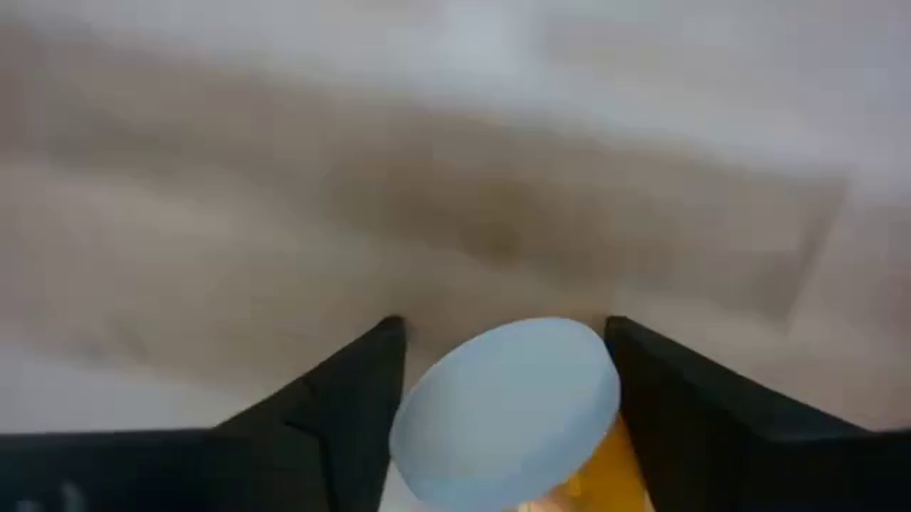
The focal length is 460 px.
The in-plane displacement between the gripper axis and the white cap amounts to 0.0 inches to the right and 0.3 inches down.
